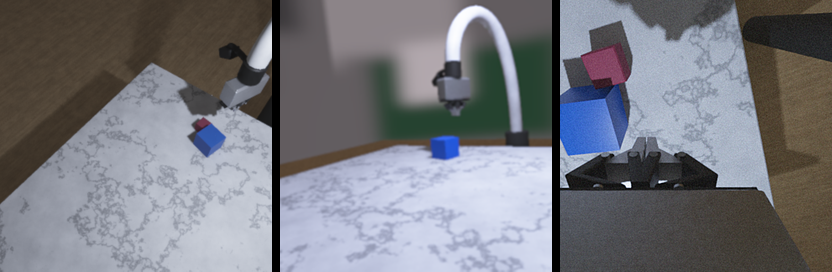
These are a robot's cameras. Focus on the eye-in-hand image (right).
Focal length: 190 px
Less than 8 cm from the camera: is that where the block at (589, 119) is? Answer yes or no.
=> No.
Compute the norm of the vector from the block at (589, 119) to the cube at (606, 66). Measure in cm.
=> Roughly 5.3 cm.
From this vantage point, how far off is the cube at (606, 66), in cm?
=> Roughly 17.1 cm.
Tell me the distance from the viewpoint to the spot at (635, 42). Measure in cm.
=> Roughly 19.5 cm.
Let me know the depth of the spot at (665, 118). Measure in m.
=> Roughly 0.245 m.
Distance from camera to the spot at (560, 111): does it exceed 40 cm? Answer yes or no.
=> No.
